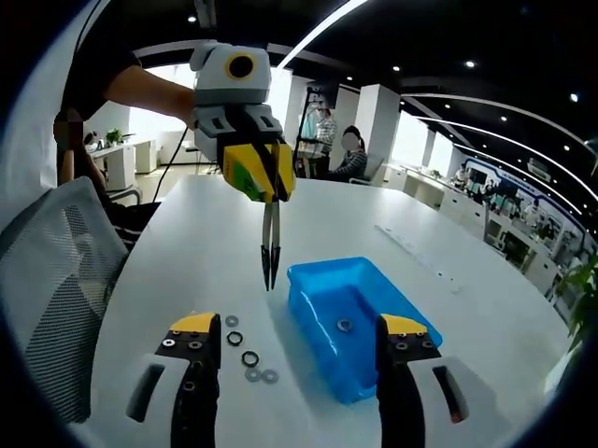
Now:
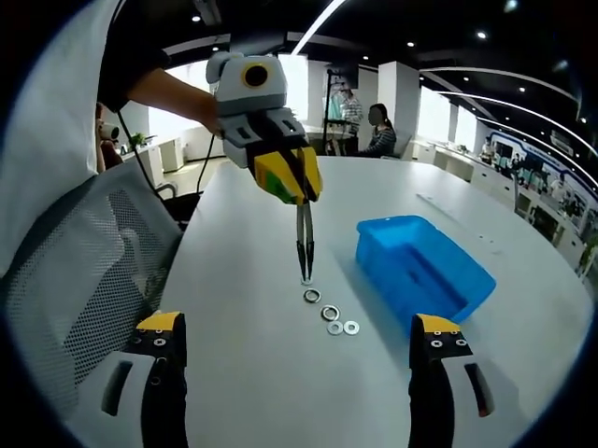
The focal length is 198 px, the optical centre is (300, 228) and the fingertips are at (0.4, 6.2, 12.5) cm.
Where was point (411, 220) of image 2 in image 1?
[355, 262]
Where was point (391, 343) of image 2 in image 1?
[311, 395]
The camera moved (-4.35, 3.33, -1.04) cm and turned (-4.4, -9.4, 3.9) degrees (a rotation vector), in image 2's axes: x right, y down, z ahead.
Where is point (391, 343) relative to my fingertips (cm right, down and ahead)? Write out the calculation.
Match in image 1: (311, 395)
Lens distortion: too large to triangulate
Estimated depth ≈ 15.1 cm
Right of the camera ≈ 8.8 cm
Down from the camera ≈ 11.0 cm
Offset = (right, down, depth) − fingertips = (8.8, 11.0, 15.1) − (0.4, 6.2, 12.5) = (8.4, 4.8, 2.6) cm
Between the fingers? no
